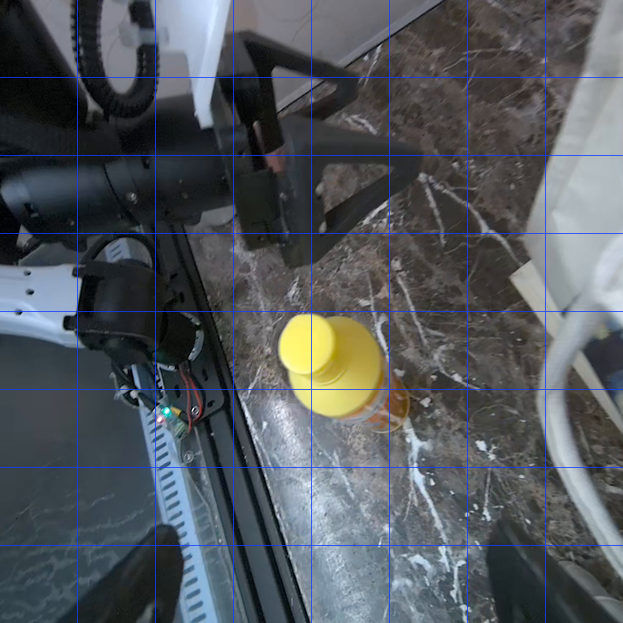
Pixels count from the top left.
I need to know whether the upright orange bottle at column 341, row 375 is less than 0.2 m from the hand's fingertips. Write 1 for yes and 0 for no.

1

